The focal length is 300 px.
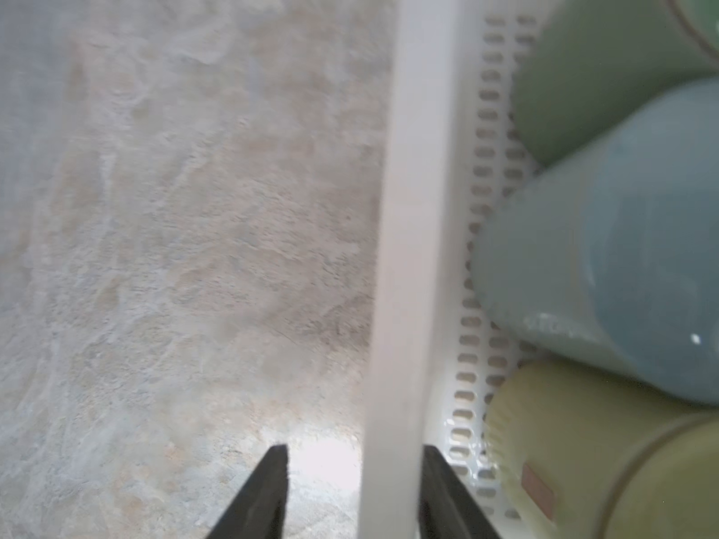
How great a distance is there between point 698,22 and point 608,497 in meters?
0.12

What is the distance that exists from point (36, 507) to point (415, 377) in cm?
26.7

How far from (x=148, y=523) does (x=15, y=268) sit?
0.17 m

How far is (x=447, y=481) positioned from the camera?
0.242 ft

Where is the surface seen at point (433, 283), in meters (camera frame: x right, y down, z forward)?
(0.018, 0.003, 0.073)

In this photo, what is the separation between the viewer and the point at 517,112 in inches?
5.50

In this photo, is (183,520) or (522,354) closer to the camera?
(522,354)

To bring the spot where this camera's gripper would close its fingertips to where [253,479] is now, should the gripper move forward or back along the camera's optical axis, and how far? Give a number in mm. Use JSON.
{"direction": "back", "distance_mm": 21}

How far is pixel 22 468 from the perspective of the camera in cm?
17.9

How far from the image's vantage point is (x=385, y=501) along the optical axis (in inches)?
2.83

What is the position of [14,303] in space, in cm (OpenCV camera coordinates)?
(-22.0, 2.0, 18.5)

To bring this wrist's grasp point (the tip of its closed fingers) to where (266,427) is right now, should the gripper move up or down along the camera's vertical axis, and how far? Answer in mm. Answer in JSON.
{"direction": "down", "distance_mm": 35}

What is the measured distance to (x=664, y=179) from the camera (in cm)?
8.2

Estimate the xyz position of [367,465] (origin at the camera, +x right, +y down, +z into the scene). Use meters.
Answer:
(0.002, 0.045, 0.073)

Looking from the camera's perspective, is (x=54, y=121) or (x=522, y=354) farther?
(x=54, y=121)

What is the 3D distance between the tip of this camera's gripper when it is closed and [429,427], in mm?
62

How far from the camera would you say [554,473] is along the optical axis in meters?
0.10

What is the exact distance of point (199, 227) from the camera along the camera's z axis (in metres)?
0.18

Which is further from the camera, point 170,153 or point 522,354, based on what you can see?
point 170,153

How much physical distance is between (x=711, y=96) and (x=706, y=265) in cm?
4.5

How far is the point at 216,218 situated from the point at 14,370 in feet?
0.52

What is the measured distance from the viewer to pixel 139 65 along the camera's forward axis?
0.19 metres

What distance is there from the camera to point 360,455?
0.578 ft

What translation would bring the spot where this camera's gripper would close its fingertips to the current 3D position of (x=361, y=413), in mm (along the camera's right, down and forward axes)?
(3, 25, 84)

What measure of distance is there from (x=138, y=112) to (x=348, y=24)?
0.14 meters
